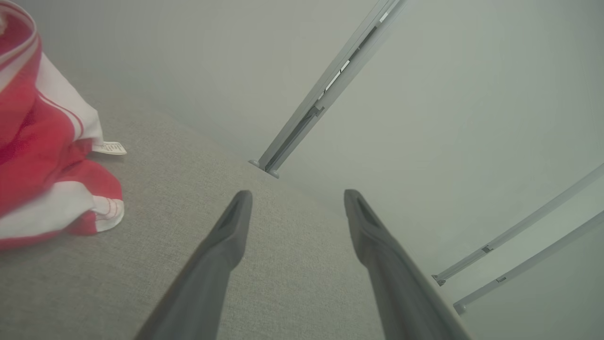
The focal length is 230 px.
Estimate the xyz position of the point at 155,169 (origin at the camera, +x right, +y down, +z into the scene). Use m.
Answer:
(-0.178, -0.012, 0.276)

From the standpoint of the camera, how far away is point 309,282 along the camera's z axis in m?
0.298

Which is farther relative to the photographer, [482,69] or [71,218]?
[482,69]

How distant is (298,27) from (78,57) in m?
0.571

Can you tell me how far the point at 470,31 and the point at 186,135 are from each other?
75.0 centimetres

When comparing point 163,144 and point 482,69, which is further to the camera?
point 482,69

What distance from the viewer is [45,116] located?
0.532ft

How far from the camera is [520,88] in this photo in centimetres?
67.5

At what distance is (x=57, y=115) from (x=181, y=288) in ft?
0.678

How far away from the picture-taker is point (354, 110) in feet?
2.287

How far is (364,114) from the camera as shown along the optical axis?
0.706 metres

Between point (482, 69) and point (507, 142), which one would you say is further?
point (507, 142)

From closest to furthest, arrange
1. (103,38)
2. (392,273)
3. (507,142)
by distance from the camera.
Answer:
(392,273) < (103,38) < (507,142)

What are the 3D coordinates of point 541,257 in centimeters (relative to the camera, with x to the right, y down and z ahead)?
(97.0, 31.5, 88.8)

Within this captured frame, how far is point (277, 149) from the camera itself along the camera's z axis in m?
0.745

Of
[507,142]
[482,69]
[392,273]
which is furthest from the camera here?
[507,142]

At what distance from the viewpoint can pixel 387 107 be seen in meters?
0.697

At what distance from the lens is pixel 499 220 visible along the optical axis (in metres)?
0.954

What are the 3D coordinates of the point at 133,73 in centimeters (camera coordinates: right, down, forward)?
(-44.8, -28.0, 59.4)

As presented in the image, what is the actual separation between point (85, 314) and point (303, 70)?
24.77 inches

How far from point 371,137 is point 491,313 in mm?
921

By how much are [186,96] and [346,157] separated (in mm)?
516

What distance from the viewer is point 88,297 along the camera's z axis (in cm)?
15.2
